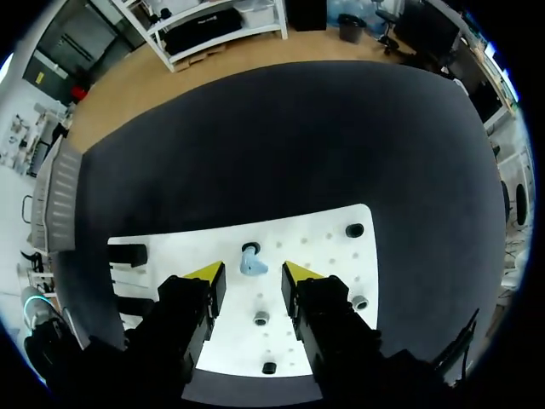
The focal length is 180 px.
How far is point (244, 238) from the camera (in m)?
0.143
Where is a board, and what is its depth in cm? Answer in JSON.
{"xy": [328, 255], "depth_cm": 12.8}
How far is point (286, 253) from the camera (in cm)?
13.4
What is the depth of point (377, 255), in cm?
12.3
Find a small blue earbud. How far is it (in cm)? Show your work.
Position in the image: (252, 263)
Edges: (243, 251), (258, 275)
Apparent span = √((258 - 243)² + (275 - 251)²) = 28 px
Physical span ≈ 1.8 cm
Distance from the camera = focal length · physical span / apparent span = 180 · 1.8 / 28 = 11.6 cm
